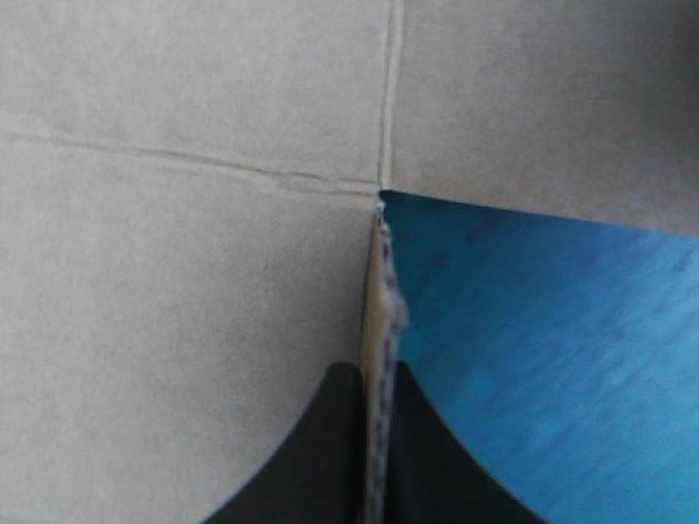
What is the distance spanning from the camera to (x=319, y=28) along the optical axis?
143 mm

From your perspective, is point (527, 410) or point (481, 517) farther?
point (527, 410)

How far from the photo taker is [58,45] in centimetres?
15.8

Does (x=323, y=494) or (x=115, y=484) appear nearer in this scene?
(x=323, y=494)

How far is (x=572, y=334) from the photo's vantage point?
15.1 cm

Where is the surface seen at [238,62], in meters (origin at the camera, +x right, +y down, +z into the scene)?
(-0.027, -0.048, 0.150)

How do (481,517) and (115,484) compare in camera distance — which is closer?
(481,517)

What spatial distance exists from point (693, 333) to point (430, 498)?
3.96 inches

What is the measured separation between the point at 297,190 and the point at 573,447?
9.5 cm

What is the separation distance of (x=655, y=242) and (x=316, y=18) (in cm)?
9.3

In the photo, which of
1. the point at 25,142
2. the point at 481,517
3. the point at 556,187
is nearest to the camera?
the point at 481,517

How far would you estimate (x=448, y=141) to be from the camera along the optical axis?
145 millimetres

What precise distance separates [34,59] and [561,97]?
13.1cm

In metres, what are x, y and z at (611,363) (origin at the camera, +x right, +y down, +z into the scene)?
(0.064, 0.025, 0.152)

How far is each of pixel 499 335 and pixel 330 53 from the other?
8.0 cm

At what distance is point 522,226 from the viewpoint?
0.481 ft

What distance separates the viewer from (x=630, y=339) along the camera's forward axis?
14.9 centimetres

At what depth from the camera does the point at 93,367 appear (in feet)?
0.59

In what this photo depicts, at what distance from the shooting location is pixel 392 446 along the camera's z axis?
0.09m

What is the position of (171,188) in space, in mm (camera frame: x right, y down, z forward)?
(-46, -19, 162)

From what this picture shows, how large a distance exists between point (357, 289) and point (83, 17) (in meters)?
0.10

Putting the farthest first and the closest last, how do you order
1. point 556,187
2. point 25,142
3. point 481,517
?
point 25,142, point 556,187, point 481,517

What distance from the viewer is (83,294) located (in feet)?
0.57
